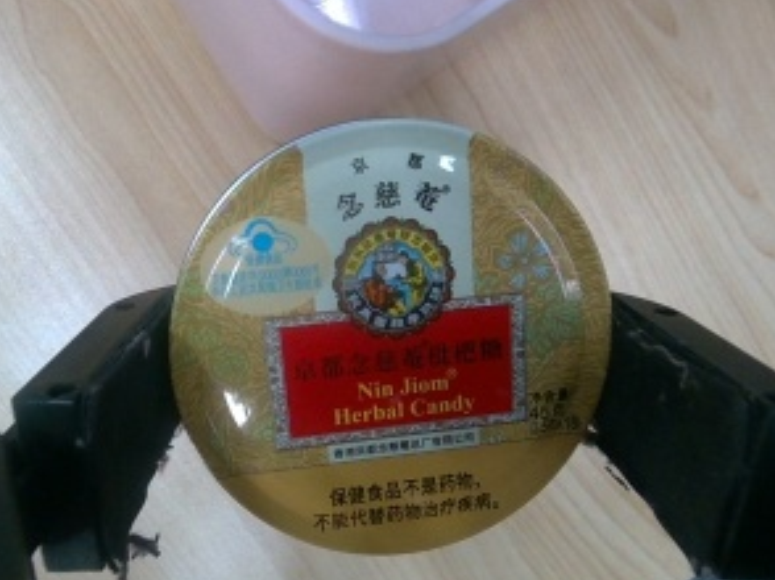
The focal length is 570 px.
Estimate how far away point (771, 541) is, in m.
0.07
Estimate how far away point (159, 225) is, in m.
0.22
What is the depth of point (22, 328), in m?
0.22
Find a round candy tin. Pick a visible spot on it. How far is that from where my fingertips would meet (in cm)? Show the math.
Where the fingertips would meet: at (370, 344), depth ≈ 11.2 cm
Round candy tin: at (391, 315), depth ≈ 8.1 cm
Ahead = object depth − fingertip depth = 8.1 − 11.2 = -3.1 cm
Right of the fingertips ≈ 0.0 cm
Down from the fingertips ≈ -0.6 cm
Straight-line distance = √(ahead² + right² + down²) = √((-3.1)² + 0.0² + (-0.6)²) = 3.2 cm
